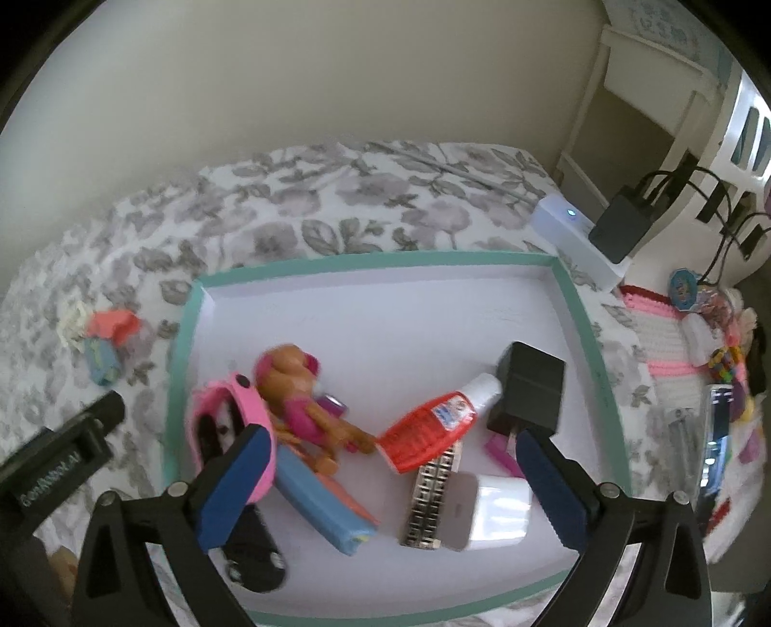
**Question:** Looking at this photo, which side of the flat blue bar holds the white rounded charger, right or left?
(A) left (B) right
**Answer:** B

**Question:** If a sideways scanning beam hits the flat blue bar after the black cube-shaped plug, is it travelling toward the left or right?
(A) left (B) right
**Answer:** A

